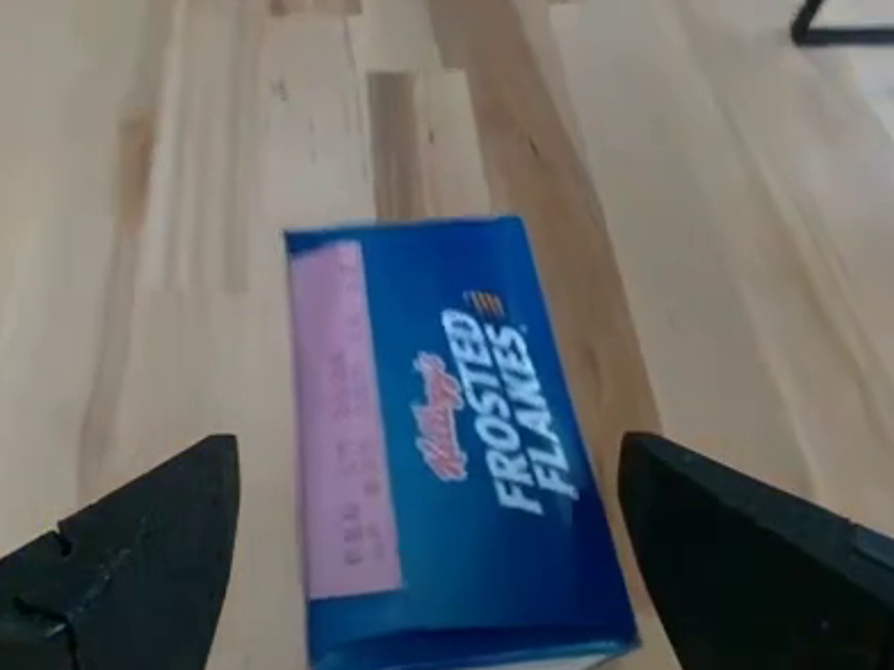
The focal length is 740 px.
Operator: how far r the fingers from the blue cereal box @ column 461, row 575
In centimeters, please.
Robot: 1.9 cm
